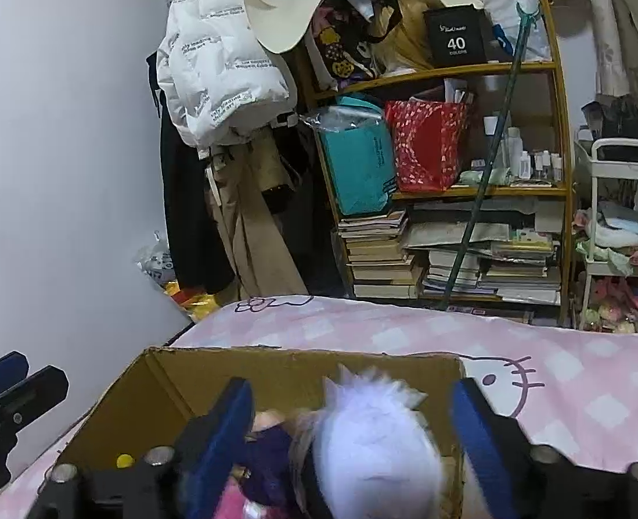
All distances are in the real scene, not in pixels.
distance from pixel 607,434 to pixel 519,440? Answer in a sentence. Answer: From pixel 607,434 to pixel 519,440 it is 9.4 in.
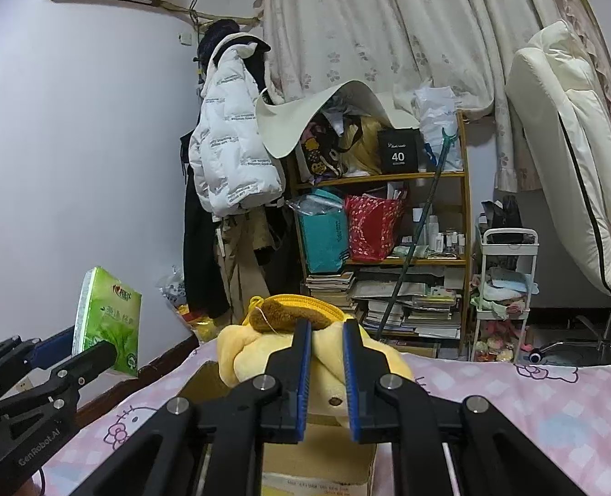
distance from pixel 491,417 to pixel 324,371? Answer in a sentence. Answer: From pixel 491,417 to pixel 324,371 it is 2.9 in.
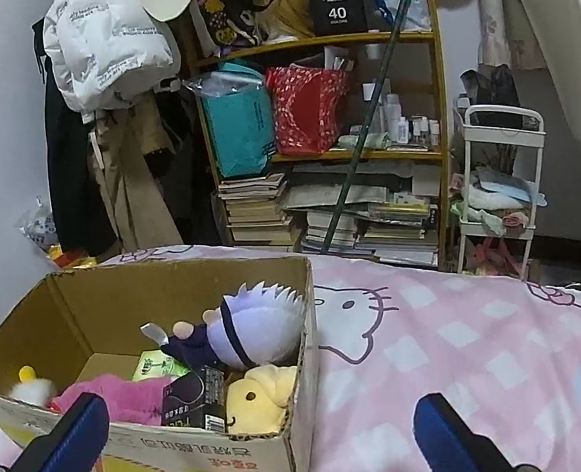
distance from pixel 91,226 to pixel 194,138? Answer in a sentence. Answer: From pixel 91,226 to pixel 194,138 it is 17.9 in.
